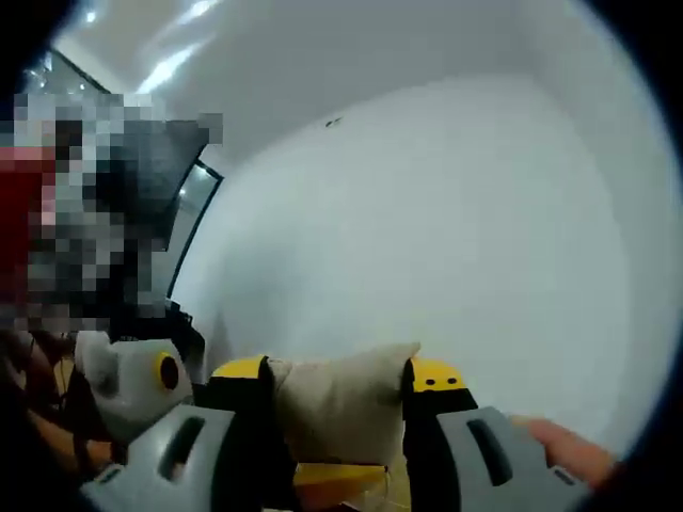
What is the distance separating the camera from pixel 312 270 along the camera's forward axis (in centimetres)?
86.5

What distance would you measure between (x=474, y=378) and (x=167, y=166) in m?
0.95

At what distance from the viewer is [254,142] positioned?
1758 millimetres

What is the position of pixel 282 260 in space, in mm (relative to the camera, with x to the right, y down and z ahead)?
(-263, 20, 994)

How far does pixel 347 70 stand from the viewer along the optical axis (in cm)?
102.9

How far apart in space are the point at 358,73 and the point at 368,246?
111.6 cm

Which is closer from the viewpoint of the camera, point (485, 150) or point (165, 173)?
point (165, 173)

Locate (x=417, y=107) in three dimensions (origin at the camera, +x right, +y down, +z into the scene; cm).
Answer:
(41.4, -80.2, 96.5)

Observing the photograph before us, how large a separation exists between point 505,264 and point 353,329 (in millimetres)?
487

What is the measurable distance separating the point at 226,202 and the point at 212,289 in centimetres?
88.6

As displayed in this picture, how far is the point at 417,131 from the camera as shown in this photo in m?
0.89

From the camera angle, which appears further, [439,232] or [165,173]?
[439,232]

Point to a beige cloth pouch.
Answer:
[339, 411]

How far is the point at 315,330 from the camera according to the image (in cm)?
73.7

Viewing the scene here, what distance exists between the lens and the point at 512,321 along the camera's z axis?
0.43 meters

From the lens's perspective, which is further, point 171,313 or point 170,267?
point 170,267

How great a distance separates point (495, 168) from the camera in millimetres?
611

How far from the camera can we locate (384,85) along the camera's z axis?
3.582 ft
